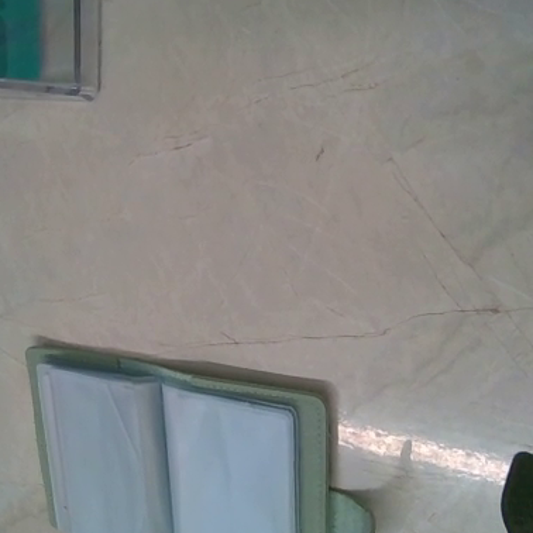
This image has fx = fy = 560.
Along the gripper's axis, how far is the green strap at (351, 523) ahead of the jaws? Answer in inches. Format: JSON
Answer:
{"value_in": 3.2}
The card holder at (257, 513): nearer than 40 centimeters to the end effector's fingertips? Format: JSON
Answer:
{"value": true}
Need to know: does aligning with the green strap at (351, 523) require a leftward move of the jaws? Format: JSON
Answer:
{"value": false}
